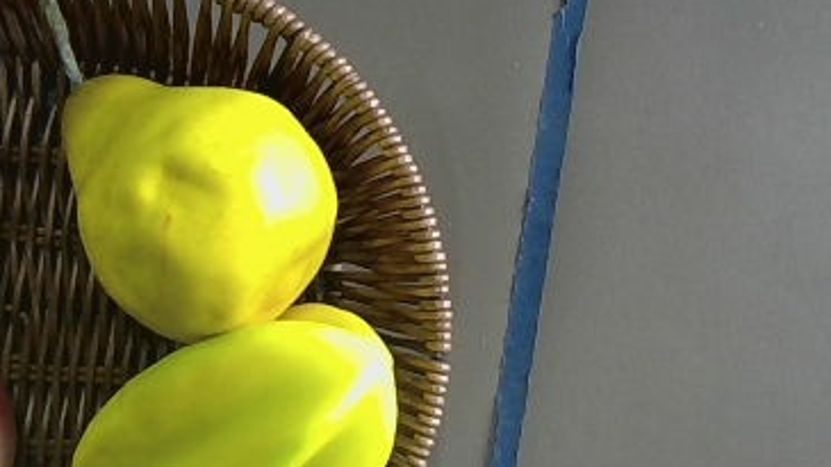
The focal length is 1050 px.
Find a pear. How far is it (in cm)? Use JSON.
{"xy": [199, 201], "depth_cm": 26.8}
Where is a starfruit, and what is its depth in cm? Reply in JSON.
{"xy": [237, 440], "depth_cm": 27.9}
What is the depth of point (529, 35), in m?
0.352
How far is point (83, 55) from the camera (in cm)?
33.3
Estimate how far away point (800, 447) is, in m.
0.362
